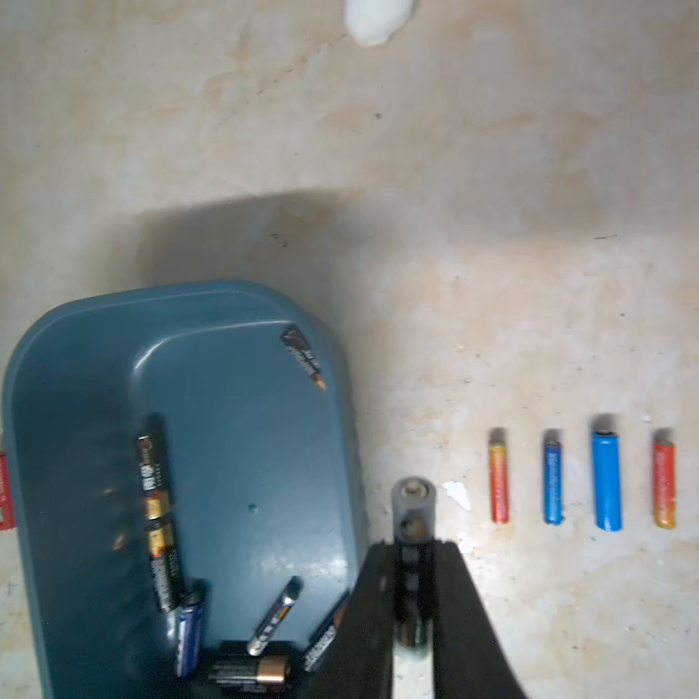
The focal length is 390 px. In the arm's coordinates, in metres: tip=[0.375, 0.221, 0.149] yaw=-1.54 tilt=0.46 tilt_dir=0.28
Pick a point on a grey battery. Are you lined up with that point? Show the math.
Grey battery: pixel (412, 495)
Spot straight below the gripper: (397, 567)
Error right in the picture ~ 0.004 m
Error up in the picture ~ 0.020 m
Picture right, in the arm's axes = (cos(yaw), sin(yaw)) = (cos(-1.54), sin(-1.54)) = (0.031, -1.000)
Picture up, in the arm's axes = (-sin(yaw), cos(yaw)) = (1.000, 0.031)
Move = error right * picture right + error up * picture up = 0.004 * (0.031, -1.000) + 0.020 * (1.000, 0.031) = (0.020, -0.003) m
Goal = tip + move = (0.375, 0.221) + (0.020, -0.003) = (0.395, 0.218) m
Distance to move = sqrt(0.020**2 + (-0.003)**2) = 0.02022 m
Lined up (within 0.02 m)? 0.02022 >= 0.02, so no
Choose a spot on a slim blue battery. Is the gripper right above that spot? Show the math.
Slim blue battery: pixel (553, 481)
Spot straight below the gripper: (397, 567)
Error right in the picture ~ 0.070 m
Error up in the picture ~ -0.021 m (measured parallel to the ground, though from here the point appears above the landing spot)
Picture right, in the arm's axes = (cos(yaw), sin(yaw)) = (cos(-1.54), sin(-1.54)) = (0.031, -1.000)
Picture up, in the arm's axes = (-sin(yaw), cos(yaw)) = (1.000, 0.031)
Move = error right * picture right + error up * picture up = 0.070 * (0.031, -1.000) + (-0.021) * (1.000, 0.031) = (-0.019, -0.071) m
Goal = tip + move = (0.375, 0.221) + (-0.019, -0.071) = (0.356, 0.150) m
Distance to move = sqrt((-0.019)**2 + (-0.071)**2) = 0.073 m
Lined up (within 0.02 m)? 0.073 >= 0.02, so no
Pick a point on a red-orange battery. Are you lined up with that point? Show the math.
Red-orange battery: pixel (663, 478)
Spot straight below the gripper: (397, 567)
Error right in the picture ~ 0.129 m
Error up in the picture ~ -0.018 m (measured parallel to the ground, though from here the point appears above the landing spot)
Picture right, in the arm's axes = (cos(yaw), sin(yaw)) = (cos(-1.54), sin(-1.54)) = (0.031, -1.000)
Picture up, in the arm's axes = (-sin(yaw), cos(yaw)) = (1.000, 0.031)
Move = error right * picture right + error up * picture up = 0.129 * (0.031, -1.000) + (-0.018) * (1.000, 0.031) = (-0.014, -0.130) m
Goal = tip + move = (0.375, 0.221) + (-0.014, -0.130) = (0.361, 0.091) m
Distance to move = sqrt((-0.014)**2 + (-0.130)**2) = 0.131 m
Lined up (within 0.02 m)? 0.131 >= 0.02, so no
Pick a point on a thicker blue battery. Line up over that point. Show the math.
Thicker blue battery: pixel (607, 478)
Spot straight below the gripper: (397, 567)
Error right in the picture ~ 0.099 m
Error up in the picture ~ -0.017 m (measured parallel to the ground, though from here the point appears above the landing spot)
Picture right, in the arm's axes = (cos(yaw), sin(yaw)) = (cos(-1.54), sin(-1.54)) = (0.031, -1.000)
Picture up, in the arm's axes = (-sin(yaw), cos(yaw)) = (1.000, 0.031)
Move = error right * picture right + error up * picture up = 0.099 * (0.031, -1.000) + (-0.017) * (1.000, 0.031) = (-0.014, -0.100) m
Goal = tip + move = (0.375, 0.221) + (-0.014, -0.100) = (0.361, 0.121) m
Distance to move = sqrt((-0.014)**2 + (-0.100)**2) = 0.101 m
Already lined up (within 0.02 m)? 0.101 >= 0.02, so no
